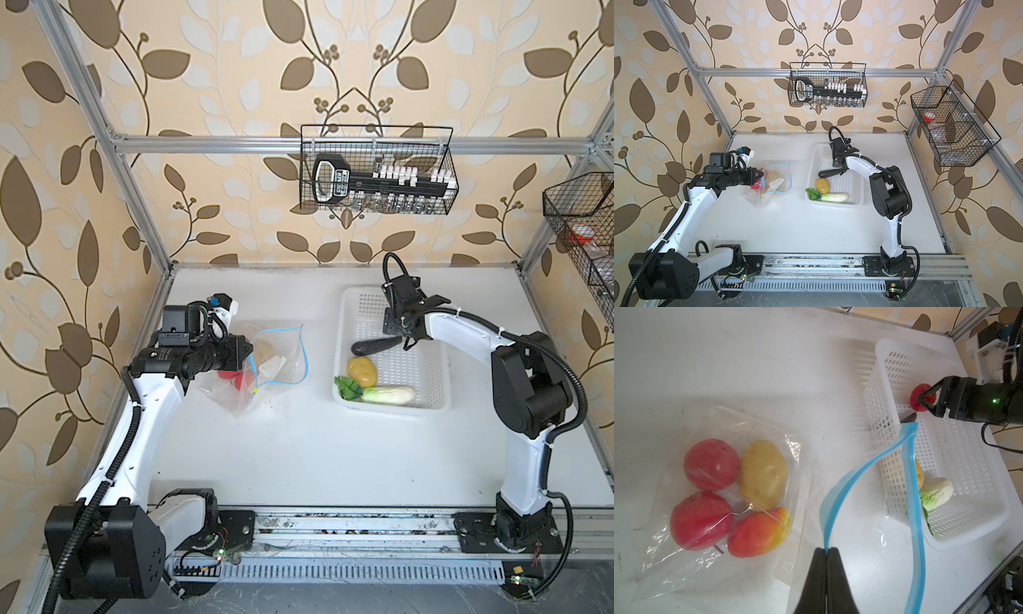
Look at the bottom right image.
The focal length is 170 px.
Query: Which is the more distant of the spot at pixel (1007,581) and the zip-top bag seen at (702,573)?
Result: The spot at pixel (1007,581) is further away.
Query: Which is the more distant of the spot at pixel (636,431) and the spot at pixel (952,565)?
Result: The spot at pixel (952,565) is further away.
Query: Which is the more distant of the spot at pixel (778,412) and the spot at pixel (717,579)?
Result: The spot at pixel (778,412) is further away.
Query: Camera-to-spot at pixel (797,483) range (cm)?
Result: Roughly 29.5 cm from the viewpoint.
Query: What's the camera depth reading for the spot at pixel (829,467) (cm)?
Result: Maybe 32.3 cm.
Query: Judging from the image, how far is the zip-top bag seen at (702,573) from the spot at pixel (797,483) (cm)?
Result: I'd say 16.5 cm.
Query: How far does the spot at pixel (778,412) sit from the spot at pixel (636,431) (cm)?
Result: Looks like 19.2 cm.
